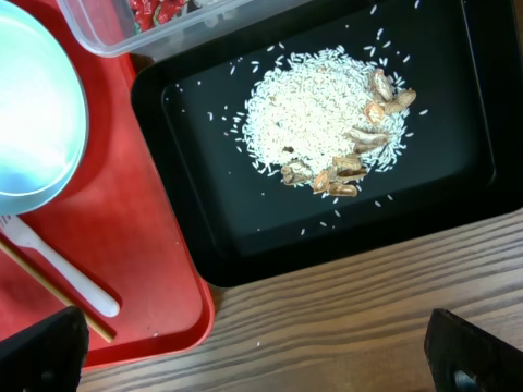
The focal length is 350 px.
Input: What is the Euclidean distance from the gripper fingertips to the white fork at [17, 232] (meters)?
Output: About 0.334 meters straight-line.
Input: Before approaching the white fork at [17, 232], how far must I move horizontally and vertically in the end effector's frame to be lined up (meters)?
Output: It's 0.231 meters to the left and 0.102 meters down in the gripper's frame.
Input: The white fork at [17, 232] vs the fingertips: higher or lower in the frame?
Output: The white fork at [17, 232] is higher in the frame.
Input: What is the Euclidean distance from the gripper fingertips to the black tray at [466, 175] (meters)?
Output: About 0.266 meters straight-line.
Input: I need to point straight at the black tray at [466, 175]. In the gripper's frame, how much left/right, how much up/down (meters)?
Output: To line the gripper up with the black tray at [466, 175] in its own frame, it should move 0.173 meters to the right and 0.034 meters down.
